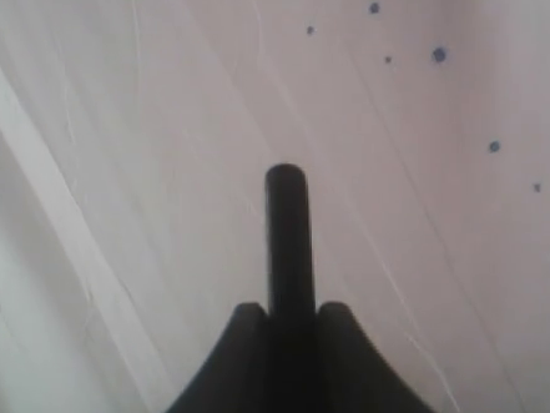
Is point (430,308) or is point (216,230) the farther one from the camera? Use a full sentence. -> Comparing how far point (430,308) and point (216,230) are from the camera, the farther is point (216,230).
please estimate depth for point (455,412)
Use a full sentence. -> The camera depth at point (455,412) is 21.4 in.
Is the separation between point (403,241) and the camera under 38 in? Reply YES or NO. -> YES
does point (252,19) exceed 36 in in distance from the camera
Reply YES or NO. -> NO
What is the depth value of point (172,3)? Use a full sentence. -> The camera sees point (172,3) at a depth of 23.4 in.
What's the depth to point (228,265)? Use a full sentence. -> From the lens, point (228,265) is about 25.3 in away.
